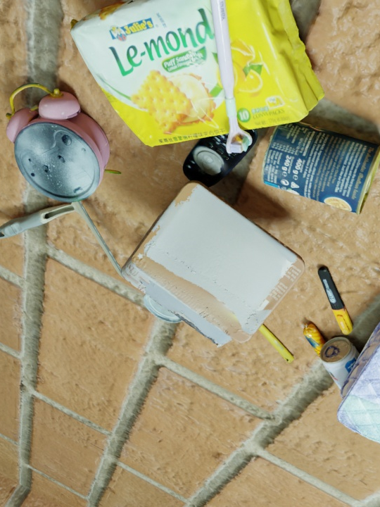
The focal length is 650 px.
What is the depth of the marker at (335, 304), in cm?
87.9
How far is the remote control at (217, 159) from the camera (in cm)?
75.8
